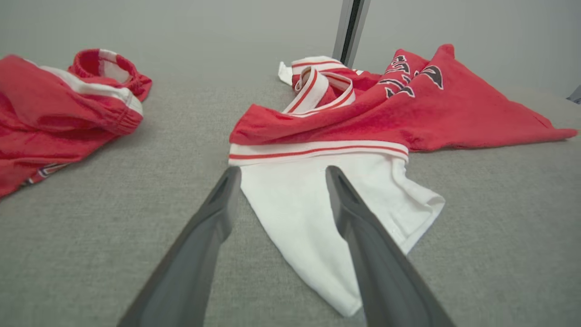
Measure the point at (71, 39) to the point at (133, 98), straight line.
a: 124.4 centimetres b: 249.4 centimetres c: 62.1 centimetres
c
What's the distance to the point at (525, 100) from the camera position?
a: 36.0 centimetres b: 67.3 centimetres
a
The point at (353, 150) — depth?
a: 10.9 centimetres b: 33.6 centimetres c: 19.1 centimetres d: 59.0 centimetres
c
